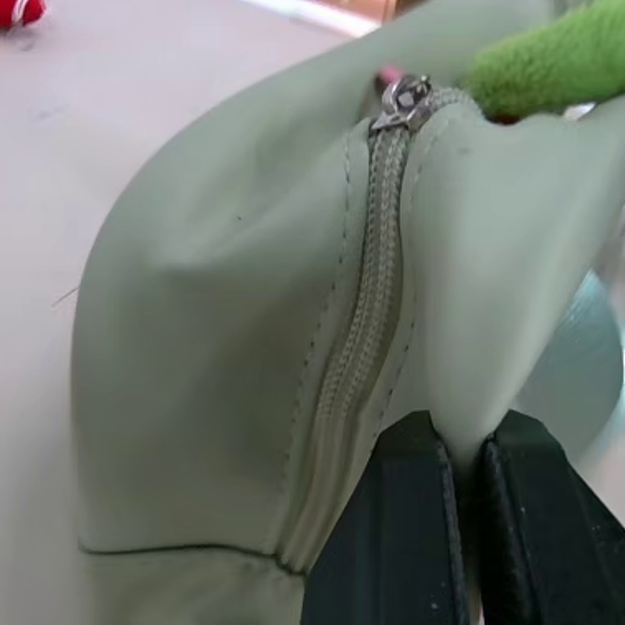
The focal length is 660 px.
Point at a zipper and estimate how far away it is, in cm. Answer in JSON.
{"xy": [412, 101], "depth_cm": 10.7}
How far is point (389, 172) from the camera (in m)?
0.10
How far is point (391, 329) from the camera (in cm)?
10.4
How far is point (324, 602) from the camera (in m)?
0.06
